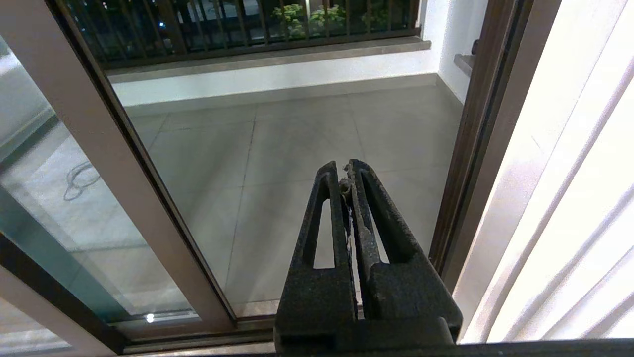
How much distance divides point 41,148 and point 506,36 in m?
0.73

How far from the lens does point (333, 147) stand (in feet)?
4.98

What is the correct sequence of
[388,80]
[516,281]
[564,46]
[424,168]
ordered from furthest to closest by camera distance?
[388,80], [424,168], [516,281], [564,46]

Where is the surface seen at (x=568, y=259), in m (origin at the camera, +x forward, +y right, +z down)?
(0.418, 0.330, 0.105)

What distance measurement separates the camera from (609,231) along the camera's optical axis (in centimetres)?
35.7

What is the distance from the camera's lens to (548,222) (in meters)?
0.43

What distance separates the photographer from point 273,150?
4.966 ft

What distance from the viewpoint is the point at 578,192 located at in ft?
1.24

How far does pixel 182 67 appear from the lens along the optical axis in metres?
1.95

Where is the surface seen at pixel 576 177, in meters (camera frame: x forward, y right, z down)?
(0.374, 0.305, -0.003)

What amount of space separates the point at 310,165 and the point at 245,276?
0.57m

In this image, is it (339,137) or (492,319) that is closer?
(492,319)

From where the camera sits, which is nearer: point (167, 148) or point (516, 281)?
point (516, 281)

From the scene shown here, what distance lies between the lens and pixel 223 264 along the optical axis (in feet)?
3.71

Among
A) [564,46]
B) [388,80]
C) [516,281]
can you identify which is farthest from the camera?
[388,80]

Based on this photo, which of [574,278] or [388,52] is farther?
[388,52]

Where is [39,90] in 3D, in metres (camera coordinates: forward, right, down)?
(0.452, -0.403, -0.129)

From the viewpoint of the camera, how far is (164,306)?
3.119 ft

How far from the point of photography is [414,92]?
179.7 cm

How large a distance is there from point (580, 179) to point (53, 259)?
1024mm

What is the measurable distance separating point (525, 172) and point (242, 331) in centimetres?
89.1

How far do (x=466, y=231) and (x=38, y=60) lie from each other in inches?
28.36

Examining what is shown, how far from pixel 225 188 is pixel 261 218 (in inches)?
9.79
